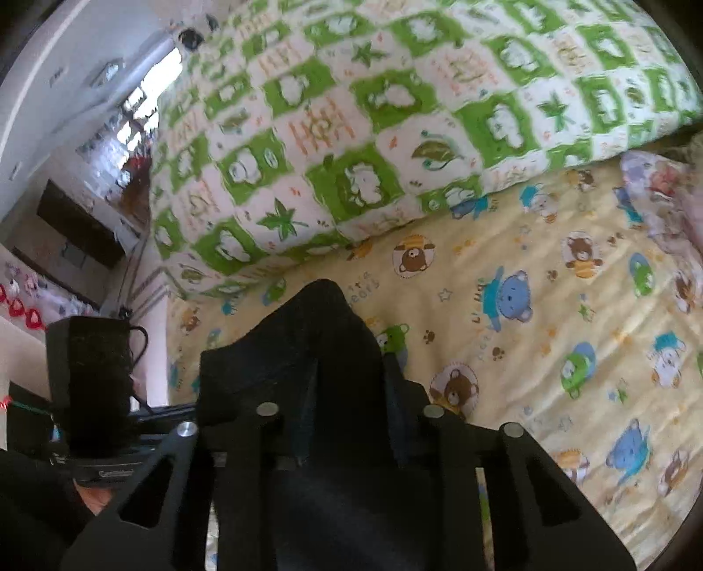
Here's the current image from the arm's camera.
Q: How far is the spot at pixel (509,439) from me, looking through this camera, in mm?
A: 61 millimetres
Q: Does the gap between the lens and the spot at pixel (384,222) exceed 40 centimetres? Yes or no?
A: No
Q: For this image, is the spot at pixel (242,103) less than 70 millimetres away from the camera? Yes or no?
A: No
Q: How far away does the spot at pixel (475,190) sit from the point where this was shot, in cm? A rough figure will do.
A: 15 centimetres
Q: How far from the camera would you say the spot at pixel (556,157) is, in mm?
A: 119 millimetres
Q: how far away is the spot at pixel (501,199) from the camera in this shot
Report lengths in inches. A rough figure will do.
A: 6 inches
